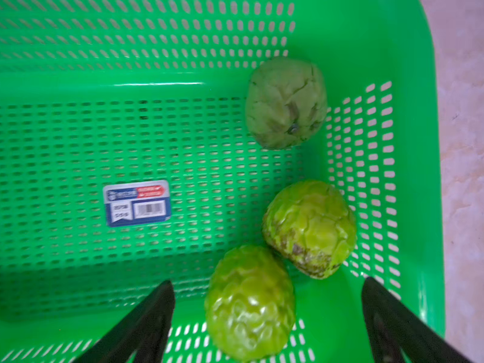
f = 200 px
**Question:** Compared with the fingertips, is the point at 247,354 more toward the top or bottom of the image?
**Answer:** bottom

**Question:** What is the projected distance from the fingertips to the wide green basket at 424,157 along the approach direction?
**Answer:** around 4.5cm

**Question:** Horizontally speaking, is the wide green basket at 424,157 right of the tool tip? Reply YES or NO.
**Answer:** YES

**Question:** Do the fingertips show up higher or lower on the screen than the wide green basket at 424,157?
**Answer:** lower

